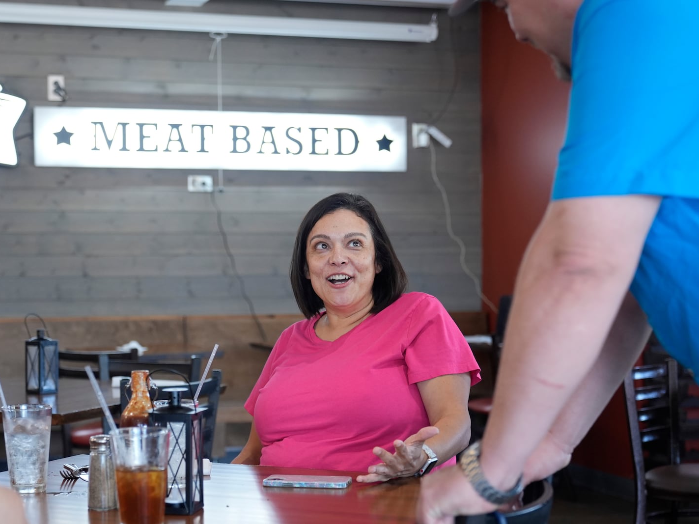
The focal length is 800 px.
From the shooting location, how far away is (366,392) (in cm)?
189

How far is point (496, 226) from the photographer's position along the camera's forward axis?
568 centimetres

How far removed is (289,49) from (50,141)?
175 centimetres

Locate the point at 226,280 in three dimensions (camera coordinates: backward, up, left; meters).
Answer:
(-5.53, -0.13, 0.86)

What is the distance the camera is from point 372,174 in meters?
5.69

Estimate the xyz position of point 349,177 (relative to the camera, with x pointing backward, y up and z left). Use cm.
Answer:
(-567, 61, 0)

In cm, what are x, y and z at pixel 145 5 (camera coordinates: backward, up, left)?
(-539, 175, 139)

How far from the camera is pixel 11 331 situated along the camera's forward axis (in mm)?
5098

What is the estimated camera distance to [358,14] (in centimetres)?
575

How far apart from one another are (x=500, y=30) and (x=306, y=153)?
162 centimetres

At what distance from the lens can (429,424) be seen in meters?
1.89

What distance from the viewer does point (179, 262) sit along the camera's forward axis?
5.46m

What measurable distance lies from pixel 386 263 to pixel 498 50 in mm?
3846

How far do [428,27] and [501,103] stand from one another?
74 cm

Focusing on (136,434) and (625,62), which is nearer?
(625,62)

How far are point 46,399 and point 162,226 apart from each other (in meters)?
2.76

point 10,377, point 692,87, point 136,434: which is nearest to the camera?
point 692,87

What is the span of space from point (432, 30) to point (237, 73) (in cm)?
140

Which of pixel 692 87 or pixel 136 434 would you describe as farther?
pixel 136 434

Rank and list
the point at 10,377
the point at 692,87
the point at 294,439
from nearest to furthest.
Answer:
the point at 692,87
the point at 294,439
the point at 10,377

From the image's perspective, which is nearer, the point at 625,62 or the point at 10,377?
the point at 625,62

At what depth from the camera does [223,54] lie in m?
5.50

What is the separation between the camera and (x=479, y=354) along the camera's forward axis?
5615mm
